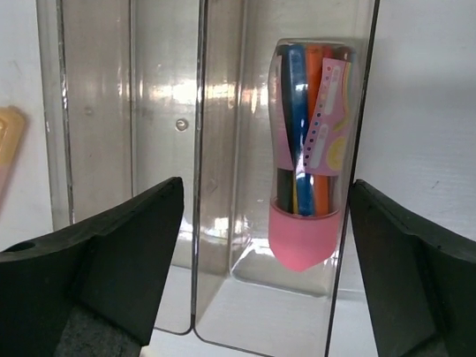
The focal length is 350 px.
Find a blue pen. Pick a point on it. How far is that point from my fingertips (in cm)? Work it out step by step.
Where the fingertips would meet: pixel (265, 187), depth ≈ 14.9 cm
Blue pen: pixel (295, 51), depth ≈ 17.2 cm
Ahead = object depth − fingertip depth = 17.2 − 14.9 = 2.3 cm
Right of the fingertips ≈ 1.4 cm
Down from the fingertips ≈ -6.4 cm
Straight-line distance = √(ahead² + right² + down²) = √(2.3² + 1.4² + (-6.4)²) = 6.9 cm
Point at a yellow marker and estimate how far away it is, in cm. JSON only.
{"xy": [7, 123], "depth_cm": 26.0}
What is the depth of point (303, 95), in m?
0.173
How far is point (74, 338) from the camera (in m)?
0.074
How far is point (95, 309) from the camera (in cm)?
8.0
